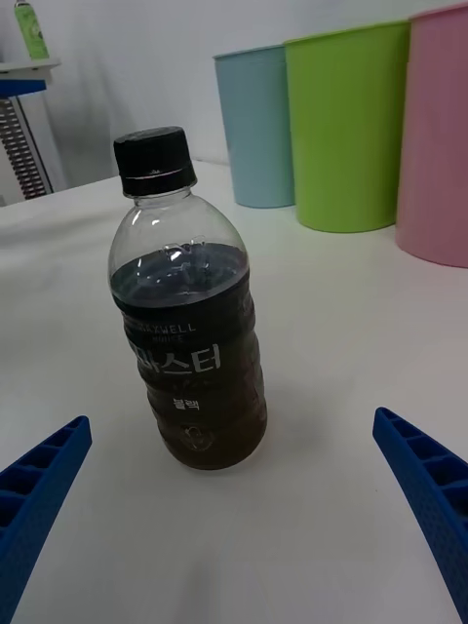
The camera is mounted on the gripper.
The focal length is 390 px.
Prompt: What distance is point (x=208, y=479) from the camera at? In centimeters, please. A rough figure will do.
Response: 23 cm

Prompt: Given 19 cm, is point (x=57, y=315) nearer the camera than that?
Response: Nope

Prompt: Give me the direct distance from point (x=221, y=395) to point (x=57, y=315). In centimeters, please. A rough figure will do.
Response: 29 cm

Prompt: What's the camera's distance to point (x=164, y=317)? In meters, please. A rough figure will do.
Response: 0.17 m

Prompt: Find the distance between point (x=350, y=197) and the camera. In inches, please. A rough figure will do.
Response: 19 in

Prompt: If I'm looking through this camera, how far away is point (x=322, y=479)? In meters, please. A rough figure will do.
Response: 0.21 m

